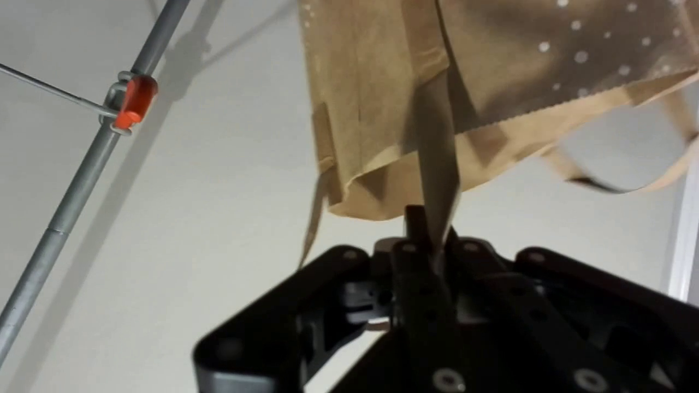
### Say the depth of pixel (x=42, y=153). Roughly is fine.
Roughly 28in.

### When you look at this picture and think about how far things are from the camera, which would you say is nearer, pixel (x=387, y=256) or pixel (x=667, y=290)?
Pixel (x=387, y=256).

### I'd like the distance from the camera to pixel (x=474, y=313). Roughly is fine.
Roughly 5in.

### What's the depth to pixel (x=212, y=53)? Roughly is fine.
Roughly 31in.

### Which is the closer of the two, pixel (x=225, y=284) or pixel (x=356, y=324)?
Pixel (x=356, y=324).

